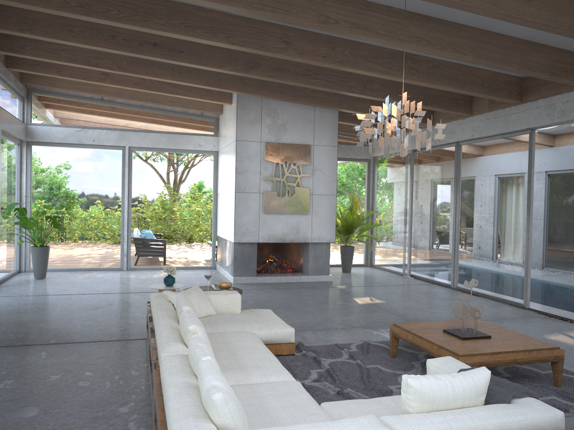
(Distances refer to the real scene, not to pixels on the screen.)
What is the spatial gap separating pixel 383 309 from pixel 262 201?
3.31m

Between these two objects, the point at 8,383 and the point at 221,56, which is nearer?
the point at 8,383

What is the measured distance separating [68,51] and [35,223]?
11.8ft

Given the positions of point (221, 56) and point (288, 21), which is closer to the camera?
point (288, 21)

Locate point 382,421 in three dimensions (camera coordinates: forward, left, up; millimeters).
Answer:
(2339, -450, -975)

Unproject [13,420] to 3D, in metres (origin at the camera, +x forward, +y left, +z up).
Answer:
(3.36, 1.85, -1.39)

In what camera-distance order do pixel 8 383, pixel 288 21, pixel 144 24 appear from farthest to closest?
1. pixel 144 24
2. pixel 288 21
3. pixel 8 383

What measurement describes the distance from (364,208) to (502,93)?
542 centimetres

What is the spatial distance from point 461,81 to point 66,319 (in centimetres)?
628

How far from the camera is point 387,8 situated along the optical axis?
554 centimetres

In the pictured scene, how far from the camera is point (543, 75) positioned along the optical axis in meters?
6.20

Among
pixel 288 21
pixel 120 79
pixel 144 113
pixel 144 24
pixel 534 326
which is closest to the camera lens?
pixel 288 21

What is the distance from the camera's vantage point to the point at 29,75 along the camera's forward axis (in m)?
9.65

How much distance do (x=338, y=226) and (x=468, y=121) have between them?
12.9 feet

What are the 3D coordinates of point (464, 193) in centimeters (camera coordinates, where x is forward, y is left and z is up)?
(908, -324, 39)

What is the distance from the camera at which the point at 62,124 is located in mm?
10365

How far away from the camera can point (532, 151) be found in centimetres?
752

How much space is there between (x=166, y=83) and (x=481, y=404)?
827 centimetres

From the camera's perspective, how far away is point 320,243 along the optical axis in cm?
994

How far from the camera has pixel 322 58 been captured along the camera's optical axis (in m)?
6.58

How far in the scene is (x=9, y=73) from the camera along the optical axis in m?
8.76

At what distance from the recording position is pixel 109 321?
620 cm

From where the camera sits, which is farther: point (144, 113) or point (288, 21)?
point (144, 113)
